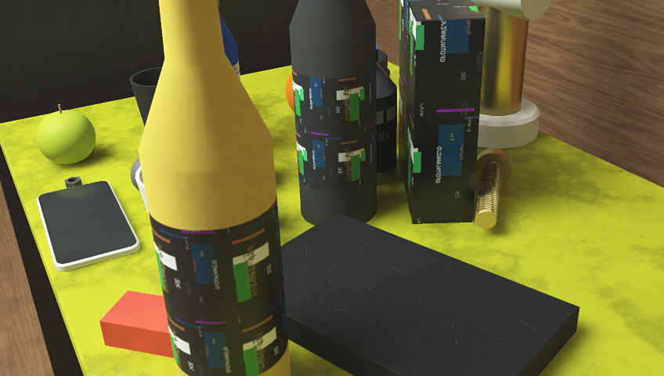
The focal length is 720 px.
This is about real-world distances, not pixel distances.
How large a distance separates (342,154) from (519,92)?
0.934 ft

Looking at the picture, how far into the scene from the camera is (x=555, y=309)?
524 millimetres

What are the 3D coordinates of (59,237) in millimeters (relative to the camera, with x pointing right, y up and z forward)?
(-255, -47, 671)

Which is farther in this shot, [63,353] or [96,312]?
[63,353]

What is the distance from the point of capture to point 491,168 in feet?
2.384

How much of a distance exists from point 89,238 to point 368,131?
0.277 meters

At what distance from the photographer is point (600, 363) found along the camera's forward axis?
0.506 m

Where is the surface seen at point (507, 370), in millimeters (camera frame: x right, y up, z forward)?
(114, -119, 469)

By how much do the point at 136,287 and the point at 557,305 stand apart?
342mm

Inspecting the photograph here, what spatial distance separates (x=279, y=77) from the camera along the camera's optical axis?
108.6cm

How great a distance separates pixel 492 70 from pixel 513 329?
38.3cm

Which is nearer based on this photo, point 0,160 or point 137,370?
point 137,370

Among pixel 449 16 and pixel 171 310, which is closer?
pixel 171 310

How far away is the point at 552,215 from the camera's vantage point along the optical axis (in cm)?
69.3

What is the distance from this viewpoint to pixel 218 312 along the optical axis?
42.0 cm

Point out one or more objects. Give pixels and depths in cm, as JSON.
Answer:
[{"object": "nut", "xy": [73, 182], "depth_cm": 77.4}, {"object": "box", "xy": [439, 106], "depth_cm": 63.1}, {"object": "phone", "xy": [86, 225], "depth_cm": 68.9}]

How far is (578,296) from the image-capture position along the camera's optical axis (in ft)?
1.893

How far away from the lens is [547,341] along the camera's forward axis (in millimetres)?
493
